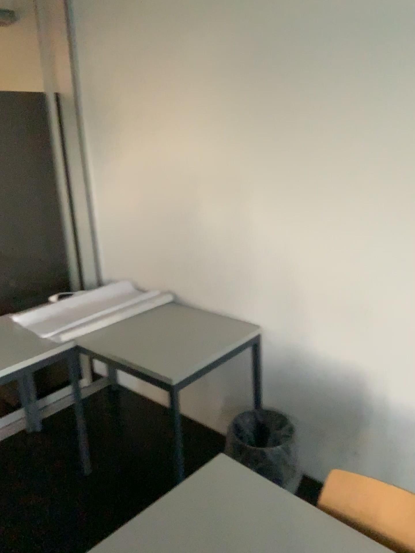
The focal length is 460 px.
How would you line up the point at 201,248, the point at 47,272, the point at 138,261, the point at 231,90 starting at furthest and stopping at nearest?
the point at 47,272, the point at 138,261, the point at 201,248, the point at 231,90

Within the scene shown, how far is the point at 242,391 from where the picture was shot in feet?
7.92

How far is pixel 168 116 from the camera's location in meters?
2.28

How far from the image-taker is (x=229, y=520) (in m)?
1.09

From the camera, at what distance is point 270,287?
2115mm

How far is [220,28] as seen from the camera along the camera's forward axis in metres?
1.96

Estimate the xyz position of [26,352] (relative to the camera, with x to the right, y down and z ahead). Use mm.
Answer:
(-803, 363, 2061)

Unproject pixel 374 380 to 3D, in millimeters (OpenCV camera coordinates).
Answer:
(676, 444, 1875)

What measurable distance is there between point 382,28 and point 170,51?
39.5 inches

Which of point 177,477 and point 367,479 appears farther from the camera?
point 177,477

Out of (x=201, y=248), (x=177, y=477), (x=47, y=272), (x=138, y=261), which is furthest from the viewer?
(x=47, y=272)

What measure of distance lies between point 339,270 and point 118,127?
4.76 feet

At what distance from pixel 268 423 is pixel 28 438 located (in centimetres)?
137

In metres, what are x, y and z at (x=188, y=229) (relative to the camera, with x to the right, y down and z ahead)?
(-0.10, -0.21, 2.38)

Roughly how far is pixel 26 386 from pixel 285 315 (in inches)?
59.5

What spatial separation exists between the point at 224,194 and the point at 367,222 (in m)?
0.69

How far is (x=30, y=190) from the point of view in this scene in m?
2.77

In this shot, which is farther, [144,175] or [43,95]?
[43,95]

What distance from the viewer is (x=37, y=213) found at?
283 cm

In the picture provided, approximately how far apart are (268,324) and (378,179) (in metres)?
0.84

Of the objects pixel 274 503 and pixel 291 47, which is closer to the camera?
pixel 274 503

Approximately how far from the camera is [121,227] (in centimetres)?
274

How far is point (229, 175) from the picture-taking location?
2.12m
